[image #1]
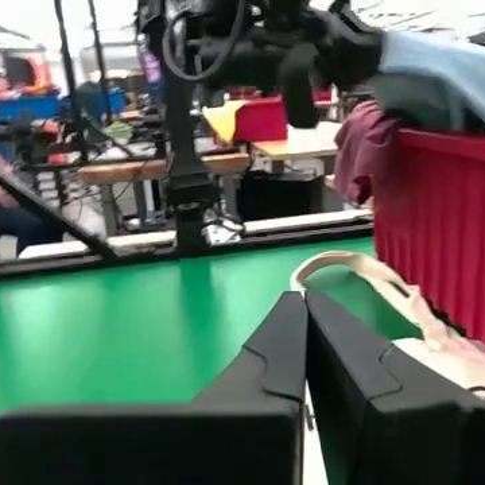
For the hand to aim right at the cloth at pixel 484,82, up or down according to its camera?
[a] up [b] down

a

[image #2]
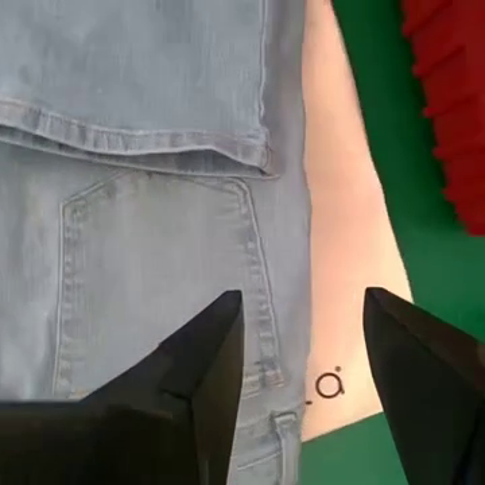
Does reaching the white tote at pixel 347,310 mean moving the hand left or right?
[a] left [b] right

b

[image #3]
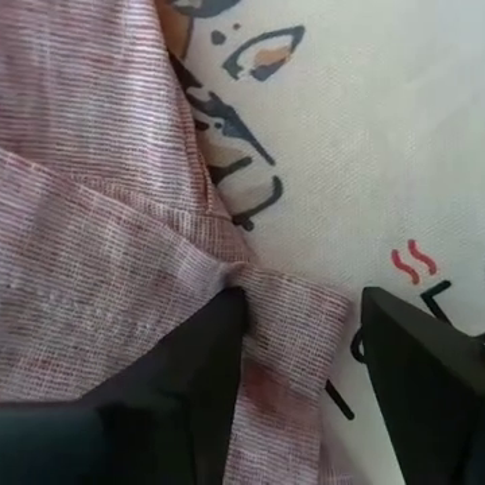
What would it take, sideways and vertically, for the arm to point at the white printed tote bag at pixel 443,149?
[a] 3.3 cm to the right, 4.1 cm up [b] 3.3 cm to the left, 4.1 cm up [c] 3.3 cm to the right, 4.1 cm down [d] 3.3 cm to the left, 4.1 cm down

a

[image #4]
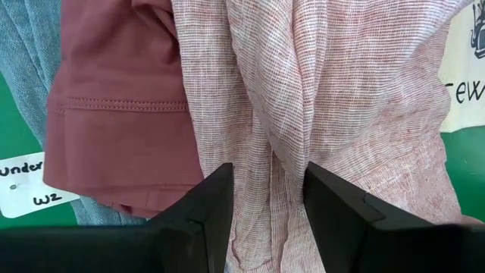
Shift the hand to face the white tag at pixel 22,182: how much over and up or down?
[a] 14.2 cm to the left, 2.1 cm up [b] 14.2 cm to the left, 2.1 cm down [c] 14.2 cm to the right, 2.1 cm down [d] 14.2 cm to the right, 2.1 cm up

b

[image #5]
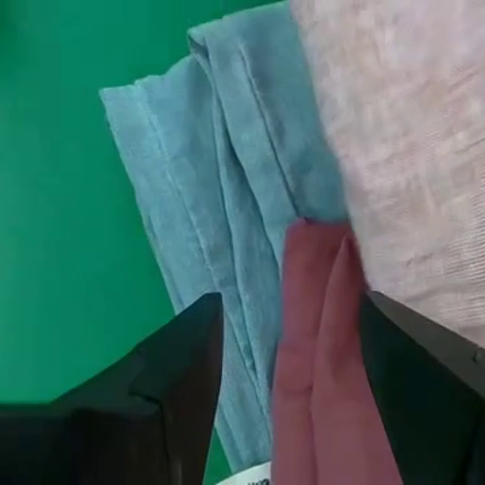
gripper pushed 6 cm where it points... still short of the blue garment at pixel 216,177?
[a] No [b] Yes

b

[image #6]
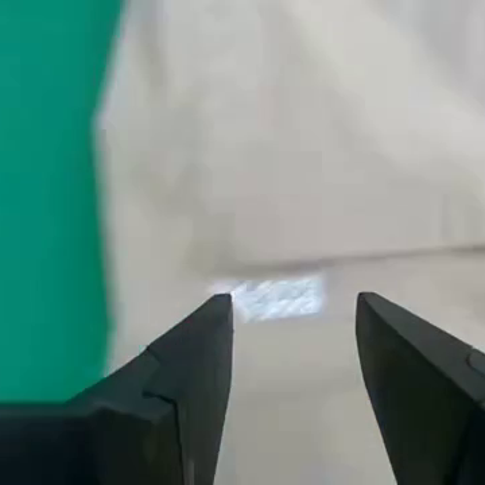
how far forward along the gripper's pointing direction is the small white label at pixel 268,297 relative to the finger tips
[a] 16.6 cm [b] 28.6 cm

a

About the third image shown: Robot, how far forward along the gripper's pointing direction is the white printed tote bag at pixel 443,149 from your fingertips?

0.6 cm

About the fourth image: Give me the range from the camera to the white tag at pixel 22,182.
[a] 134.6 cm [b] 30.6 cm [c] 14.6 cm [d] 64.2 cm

c

